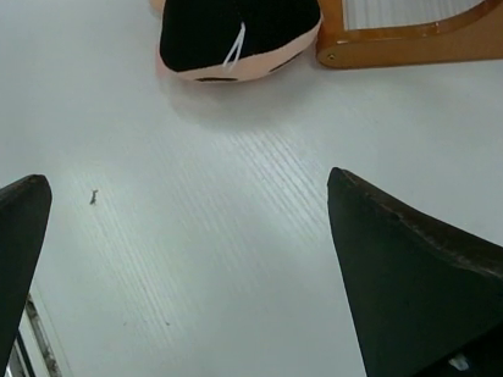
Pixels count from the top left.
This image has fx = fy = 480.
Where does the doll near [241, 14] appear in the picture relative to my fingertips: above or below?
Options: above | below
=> above
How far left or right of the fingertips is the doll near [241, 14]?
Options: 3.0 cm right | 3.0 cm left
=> 3.0 cm right
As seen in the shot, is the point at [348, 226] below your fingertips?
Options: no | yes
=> yes
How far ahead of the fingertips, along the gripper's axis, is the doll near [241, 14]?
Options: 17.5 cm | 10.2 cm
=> 17.5 cm
